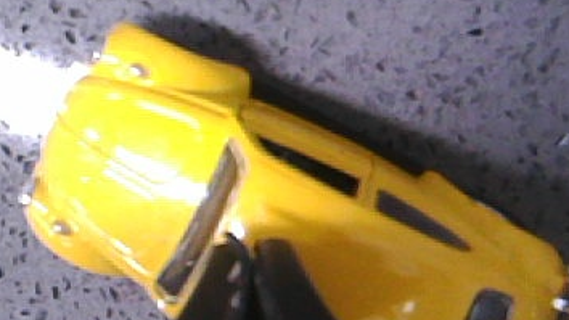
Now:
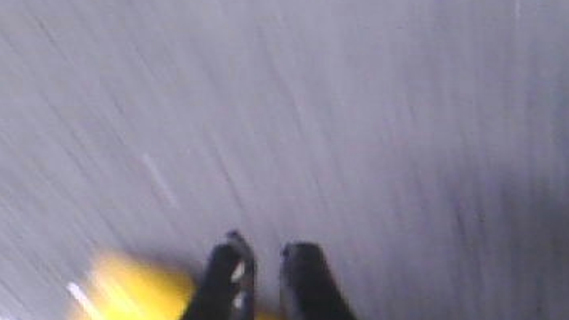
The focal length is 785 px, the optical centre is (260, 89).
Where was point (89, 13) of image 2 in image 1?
out of view
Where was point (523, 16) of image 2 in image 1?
out of view
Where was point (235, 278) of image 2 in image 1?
on the gripper
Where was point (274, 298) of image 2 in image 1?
on the gripper
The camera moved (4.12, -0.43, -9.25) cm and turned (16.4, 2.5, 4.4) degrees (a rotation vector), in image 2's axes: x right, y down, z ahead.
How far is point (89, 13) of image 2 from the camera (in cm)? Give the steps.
Match in image 1: out of view, so can't triangulate
Depth by eye ≈ 26.4 cm
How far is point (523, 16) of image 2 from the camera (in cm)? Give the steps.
Match in image 1: out of view, so can't triangulate
Depth by eye ≈ 25.5 cm
